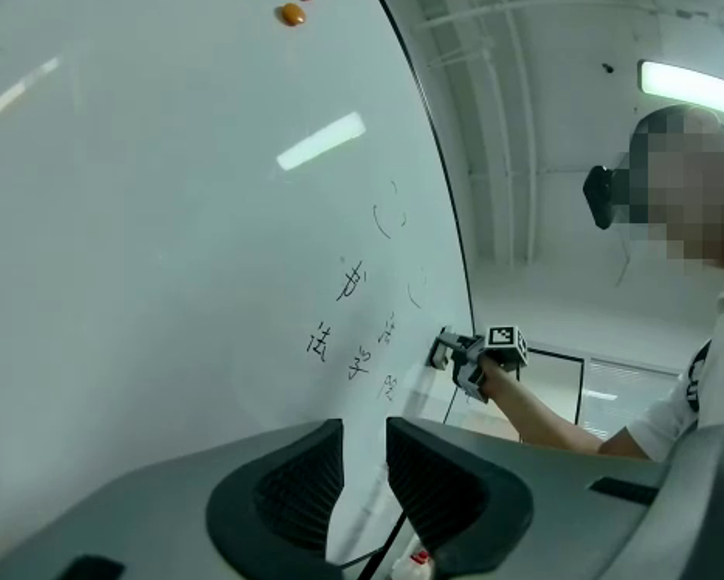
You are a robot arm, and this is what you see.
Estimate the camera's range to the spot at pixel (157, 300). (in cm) 13.1 cm
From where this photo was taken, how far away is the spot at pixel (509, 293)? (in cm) 227.3 cm
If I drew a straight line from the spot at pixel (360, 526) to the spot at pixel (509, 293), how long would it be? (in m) 2.526 m
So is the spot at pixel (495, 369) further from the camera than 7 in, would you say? Yes
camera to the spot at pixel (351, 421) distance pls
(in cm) 31.4 cm
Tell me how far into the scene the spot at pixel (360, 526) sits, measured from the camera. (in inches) 14.6 in
